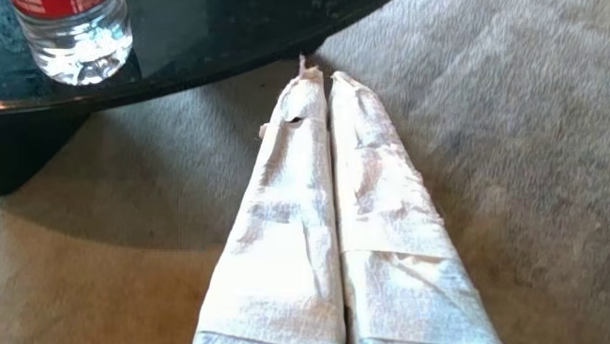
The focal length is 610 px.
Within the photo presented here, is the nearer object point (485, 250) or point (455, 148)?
point (485, 250)

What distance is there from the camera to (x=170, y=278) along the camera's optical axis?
0.76 meters

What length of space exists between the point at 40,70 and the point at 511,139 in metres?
0.72

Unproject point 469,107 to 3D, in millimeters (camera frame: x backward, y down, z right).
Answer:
(-938, -99, 250)

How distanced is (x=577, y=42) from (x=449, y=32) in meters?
0.22

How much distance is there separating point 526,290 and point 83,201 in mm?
584

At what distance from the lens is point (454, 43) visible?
1016 millimetres

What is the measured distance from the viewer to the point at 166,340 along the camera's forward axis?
714mm

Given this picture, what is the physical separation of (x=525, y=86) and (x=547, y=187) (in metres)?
0.19

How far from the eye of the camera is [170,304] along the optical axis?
0.74m

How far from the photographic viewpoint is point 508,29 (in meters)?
1.04

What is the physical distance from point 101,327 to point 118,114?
32.2cm

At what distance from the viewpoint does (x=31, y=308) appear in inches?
28.44

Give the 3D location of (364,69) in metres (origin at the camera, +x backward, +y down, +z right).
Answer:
(-0.966, -0.165, 0.094)

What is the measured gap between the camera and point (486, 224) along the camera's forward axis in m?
0.83

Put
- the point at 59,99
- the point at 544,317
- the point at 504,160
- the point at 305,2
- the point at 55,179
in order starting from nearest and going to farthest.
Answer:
the point at 59,99 < the point at 305,2 < the point at 544,317 < the point at 55,179 < the point at 504,160

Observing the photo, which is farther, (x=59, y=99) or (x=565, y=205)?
(x=565, y=205)

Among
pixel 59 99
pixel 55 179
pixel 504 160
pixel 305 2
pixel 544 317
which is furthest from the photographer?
pixel 504 160

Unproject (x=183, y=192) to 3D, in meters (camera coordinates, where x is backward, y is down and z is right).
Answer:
(-0.825, 0.027, -0.167)

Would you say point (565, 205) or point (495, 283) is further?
point (565, 205)

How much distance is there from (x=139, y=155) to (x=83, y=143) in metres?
0.09

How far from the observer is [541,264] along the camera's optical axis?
80.1 cm

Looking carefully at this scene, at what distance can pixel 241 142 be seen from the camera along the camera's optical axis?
2.874ft
